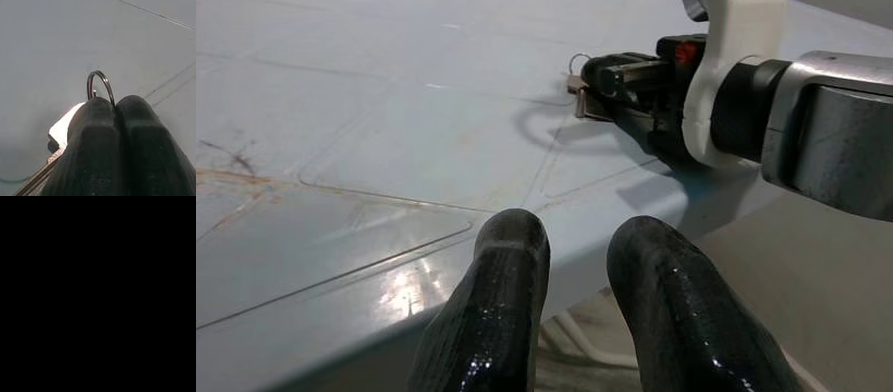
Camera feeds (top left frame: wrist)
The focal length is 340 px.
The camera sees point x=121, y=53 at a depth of 14.5 cm.
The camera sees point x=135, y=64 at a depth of 14.0 cm.
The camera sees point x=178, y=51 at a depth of 14.6 cm.
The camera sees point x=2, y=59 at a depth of 13.9 cm.
